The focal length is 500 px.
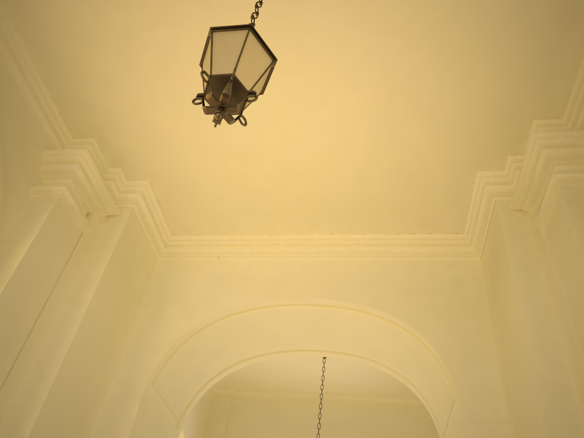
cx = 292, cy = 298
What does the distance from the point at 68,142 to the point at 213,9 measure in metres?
2.52

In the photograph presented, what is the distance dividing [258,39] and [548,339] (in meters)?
3.55

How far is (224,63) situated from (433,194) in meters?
3.90

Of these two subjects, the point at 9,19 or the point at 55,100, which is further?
the point at 55,100

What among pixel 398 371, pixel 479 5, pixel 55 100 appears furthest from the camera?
pixel 398 371

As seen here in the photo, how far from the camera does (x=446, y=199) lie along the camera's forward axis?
6185 mm

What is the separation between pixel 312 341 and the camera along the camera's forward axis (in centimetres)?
724

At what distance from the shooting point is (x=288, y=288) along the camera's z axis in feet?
21.7

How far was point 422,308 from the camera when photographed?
6.17 meters

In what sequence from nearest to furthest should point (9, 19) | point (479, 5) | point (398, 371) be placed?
1. point (479, 5)
2. point (9, 19)
3. point (398, 371)

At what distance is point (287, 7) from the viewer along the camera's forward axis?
15.3 feet

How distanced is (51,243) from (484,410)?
4941 mm

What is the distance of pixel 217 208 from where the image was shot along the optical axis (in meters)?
6.72

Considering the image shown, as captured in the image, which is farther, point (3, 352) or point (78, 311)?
point (78, 311)

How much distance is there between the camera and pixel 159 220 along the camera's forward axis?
6.91 m

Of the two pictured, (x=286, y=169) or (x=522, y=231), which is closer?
(x=522, y=231)

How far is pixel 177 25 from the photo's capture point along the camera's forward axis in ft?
16.0

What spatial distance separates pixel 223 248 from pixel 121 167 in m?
1.69

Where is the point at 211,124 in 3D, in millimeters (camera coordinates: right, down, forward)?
(-917, -1992, 5715)

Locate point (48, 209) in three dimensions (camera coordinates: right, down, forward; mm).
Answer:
(-2624, -959, 5376)

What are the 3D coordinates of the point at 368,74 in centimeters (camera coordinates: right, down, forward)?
(78, -227, 506)

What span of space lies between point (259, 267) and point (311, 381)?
393 centimetres

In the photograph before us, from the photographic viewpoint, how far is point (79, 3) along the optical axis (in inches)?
190
